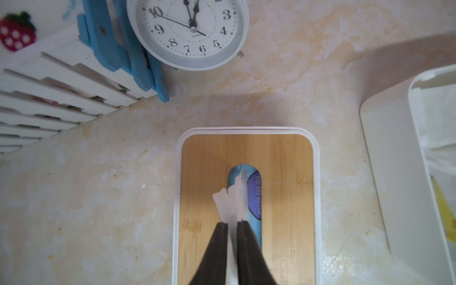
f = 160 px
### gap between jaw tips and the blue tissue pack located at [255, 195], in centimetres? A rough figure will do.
4 centimetres

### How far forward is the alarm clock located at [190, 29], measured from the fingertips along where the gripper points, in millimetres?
119 millimetres

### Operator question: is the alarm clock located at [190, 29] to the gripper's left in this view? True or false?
true

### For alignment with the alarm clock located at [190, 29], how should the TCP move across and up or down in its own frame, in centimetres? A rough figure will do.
4 centimetres left and 11 centimetres up

